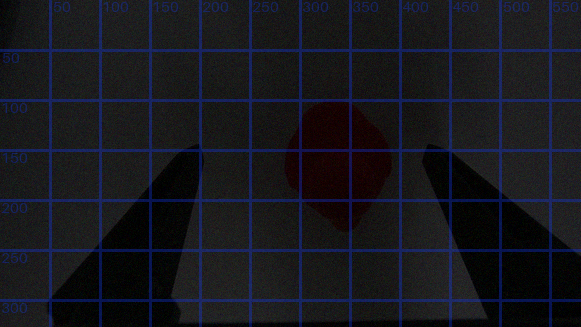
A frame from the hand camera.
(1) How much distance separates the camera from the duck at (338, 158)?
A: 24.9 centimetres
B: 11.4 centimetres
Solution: B
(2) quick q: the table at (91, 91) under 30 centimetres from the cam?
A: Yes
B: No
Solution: A
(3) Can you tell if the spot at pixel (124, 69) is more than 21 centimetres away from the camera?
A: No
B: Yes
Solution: A
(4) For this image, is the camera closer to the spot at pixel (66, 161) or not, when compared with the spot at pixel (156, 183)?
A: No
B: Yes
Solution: A
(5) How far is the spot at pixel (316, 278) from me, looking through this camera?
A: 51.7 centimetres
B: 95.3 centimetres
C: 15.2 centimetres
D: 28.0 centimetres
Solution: C
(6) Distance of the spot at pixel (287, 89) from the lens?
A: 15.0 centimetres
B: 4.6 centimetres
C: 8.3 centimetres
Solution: A
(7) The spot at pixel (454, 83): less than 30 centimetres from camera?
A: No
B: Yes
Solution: B
